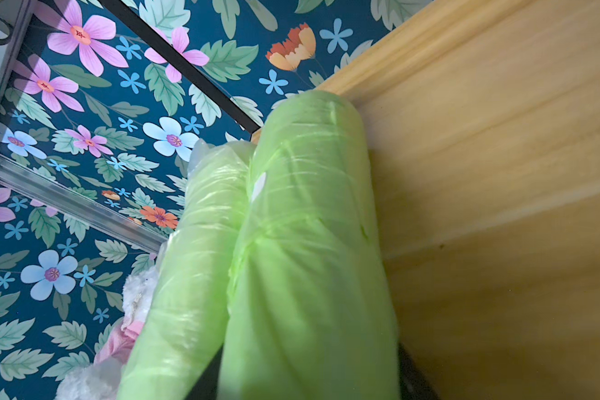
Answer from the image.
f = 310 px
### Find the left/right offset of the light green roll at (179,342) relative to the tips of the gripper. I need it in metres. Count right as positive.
-0.044

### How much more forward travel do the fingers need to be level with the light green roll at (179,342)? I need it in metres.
0.011

